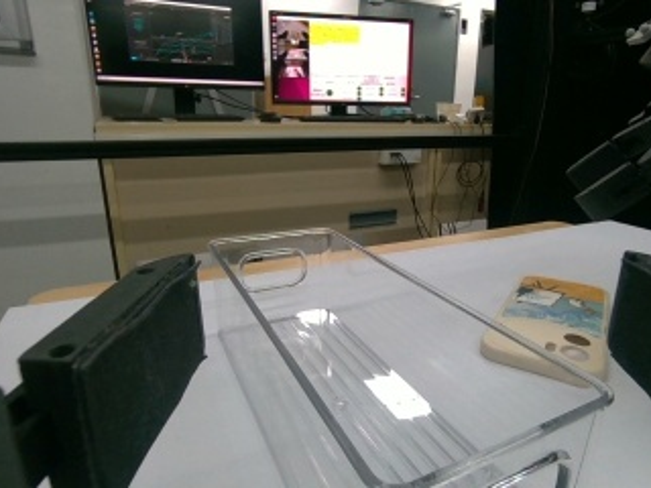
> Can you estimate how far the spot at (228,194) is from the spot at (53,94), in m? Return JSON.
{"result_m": 0.54}
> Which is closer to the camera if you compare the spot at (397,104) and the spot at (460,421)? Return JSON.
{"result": "spot at (460,421)"}
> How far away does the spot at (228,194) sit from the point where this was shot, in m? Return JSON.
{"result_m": 1.50}
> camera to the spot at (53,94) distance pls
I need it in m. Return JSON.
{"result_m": 1.22}
